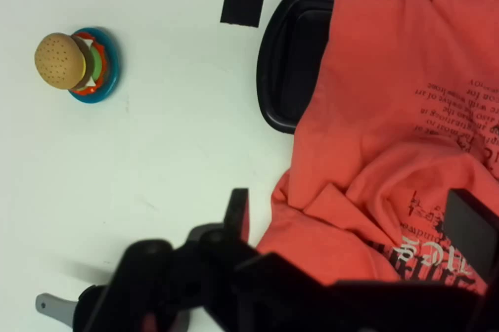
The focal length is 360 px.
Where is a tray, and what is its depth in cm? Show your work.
Pixel: (299, 67)
Edges: (260, 46), (320, 62)
Size in the image = √((320 - 260)² + (62 - 46)²) = 62 px
Real size ≈ 6.8 cm
Distance = focal length · real size / size in the image = 360 · 6.8 / 62 = 39.5 cm
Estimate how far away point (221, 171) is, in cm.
43.9
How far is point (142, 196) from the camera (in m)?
0.474
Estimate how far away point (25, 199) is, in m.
0.535
